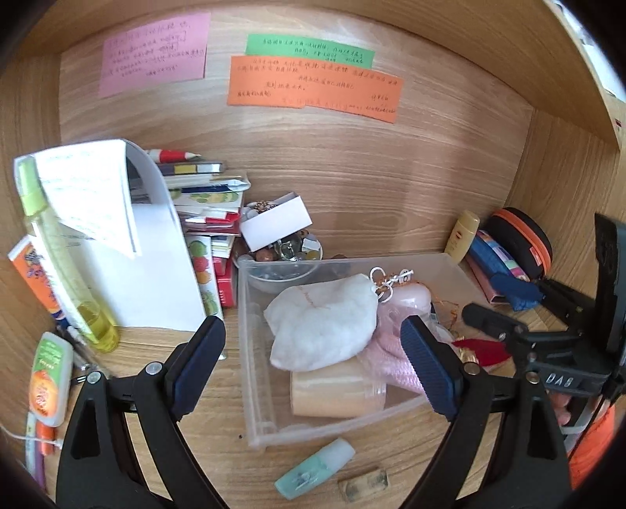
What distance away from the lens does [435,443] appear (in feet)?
0.497

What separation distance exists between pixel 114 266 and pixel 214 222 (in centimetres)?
11.3

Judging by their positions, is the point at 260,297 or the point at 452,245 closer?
the point at 260,297

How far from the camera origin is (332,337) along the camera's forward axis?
0.139m

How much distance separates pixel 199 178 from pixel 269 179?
0.100 metres

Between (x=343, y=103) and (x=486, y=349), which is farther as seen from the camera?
(x=343, y=103)

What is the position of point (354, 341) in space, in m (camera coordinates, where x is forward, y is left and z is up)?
(0.143, -0.026, -0.054)

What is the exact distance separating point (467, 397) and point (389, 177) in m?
0.304

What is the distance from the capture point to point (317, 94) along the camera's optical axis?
0.749ft

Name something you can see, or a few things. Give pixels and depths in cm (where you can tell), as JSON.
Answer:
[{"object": "white pouch", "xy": [321, 323], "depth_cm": 14.2}, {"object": "clear box", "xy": [250, 352]}]

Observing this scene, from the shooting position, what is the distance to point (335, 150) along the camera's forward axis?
27.5cm

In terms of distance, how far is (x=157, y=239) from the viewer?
6.26 inches

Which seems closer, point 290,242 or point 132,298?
point 132,298

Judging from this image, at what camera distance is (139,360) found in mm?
185

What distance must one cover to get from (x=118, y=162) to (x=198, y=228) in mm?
94

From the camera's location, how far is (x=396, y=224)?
36.0 cm

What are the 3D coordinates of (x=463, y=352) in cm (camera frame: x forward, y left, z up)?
(15.9, -12.5, -8.1)

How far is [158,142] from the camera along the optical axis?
0.713ft
